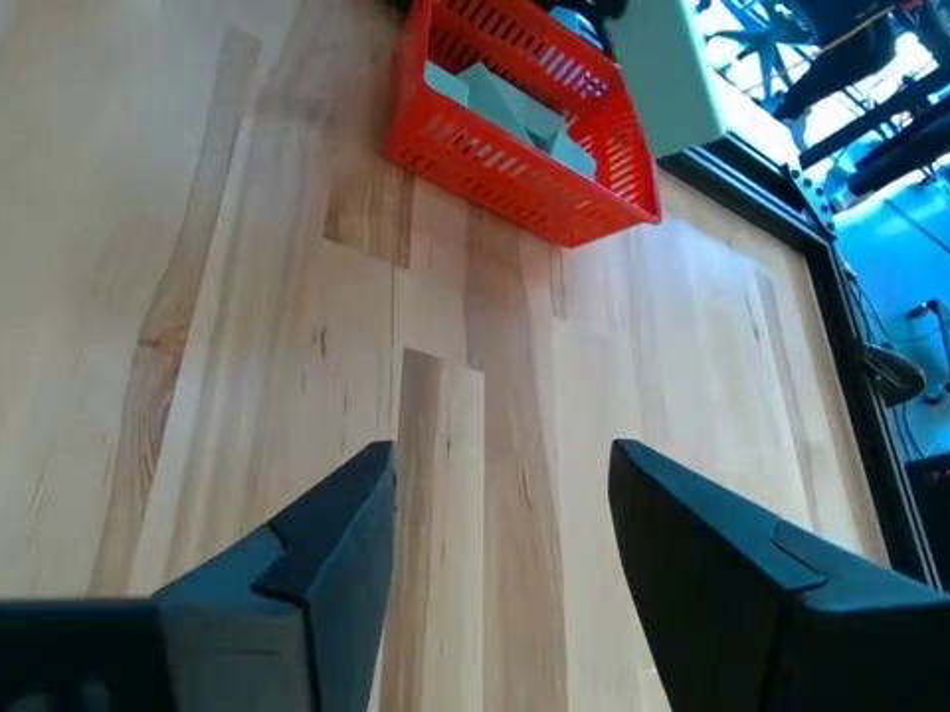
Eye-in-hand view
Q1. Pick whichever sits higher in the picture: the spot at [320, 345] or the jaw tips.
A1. the spot at [320, 345]

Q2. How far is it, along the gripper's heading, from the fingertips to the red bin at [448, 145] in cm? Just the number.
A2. 22.6

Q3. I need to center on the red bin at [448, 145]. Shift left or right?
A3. left

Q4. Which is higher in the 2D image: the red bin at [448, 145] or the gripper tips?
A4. the red bin at [448, 145]

